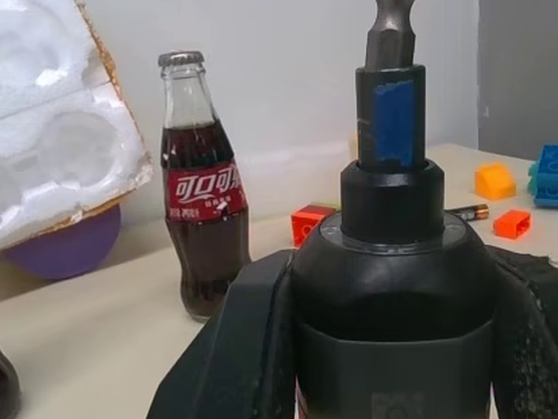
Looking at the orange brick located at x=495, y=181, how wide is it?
approximately 1.6 inches

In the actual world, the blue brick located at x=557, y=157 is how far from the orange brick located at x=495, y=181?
approximately 2.6 inches

